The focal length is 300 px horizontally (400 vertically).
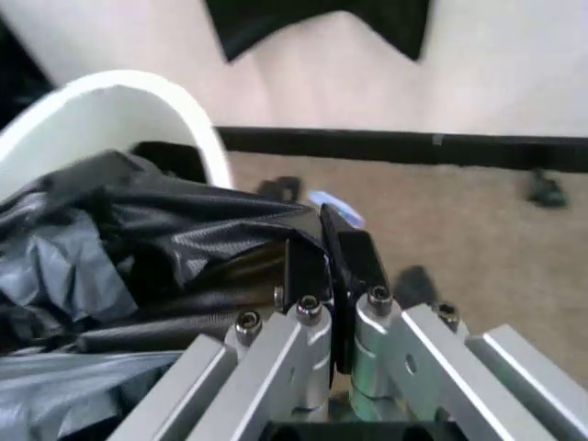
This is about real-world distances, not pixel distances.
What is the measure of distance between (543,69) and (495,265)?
7.90 inches

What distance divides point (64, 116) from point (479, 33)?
0.452 meters

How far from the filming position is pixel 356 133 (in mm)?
522

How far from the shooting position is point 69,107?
0.811 ft

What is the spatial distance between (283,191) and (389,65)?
0.797ft

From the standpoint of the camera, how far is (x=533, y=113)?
417 mm

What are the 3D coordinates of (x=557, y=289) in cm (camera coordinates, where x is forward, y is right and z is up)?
(39.6, 35.9, -6.9)

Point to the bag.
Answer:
(156, 239)

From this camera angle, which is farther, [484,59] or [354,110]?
[354,110]

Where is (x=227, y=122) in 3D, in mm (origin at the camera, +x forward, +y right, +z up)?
(585, -123, 144)

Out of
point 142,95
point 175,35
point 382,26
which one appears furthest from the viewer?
point 175,35

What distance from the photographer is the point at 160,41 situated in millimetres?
494

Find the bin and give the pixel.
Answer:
(138, 96)

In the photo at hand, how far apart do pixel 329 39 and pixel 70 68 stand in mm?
520

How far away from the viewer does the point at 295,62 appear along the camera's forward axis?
0.460 metres

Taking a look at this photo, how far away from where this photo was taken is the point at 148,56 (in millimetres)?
522

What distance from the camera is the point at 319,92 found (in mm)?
485

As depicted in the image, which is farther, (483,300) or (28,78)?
(28,78)

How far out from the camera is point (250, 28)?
1.276ft
